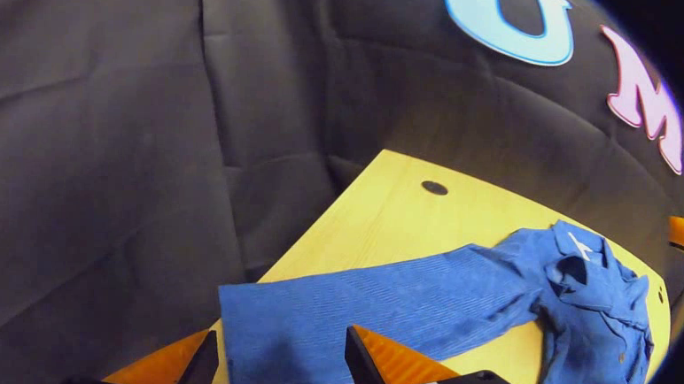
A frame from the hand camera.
1. At what distance from the camera does the point at [147, 256] appear? Answer in centimeters.
about 48.5 centimeters
2. What is the depth value of the point at [134, 294]? Answer in centimeters.
about 45.9 centimeters
3. What's the difference between how far the point at [373, 249] is and how far the point at [305, 365] is from the camera? Answer in centimeters.
about 15.5 centimeters
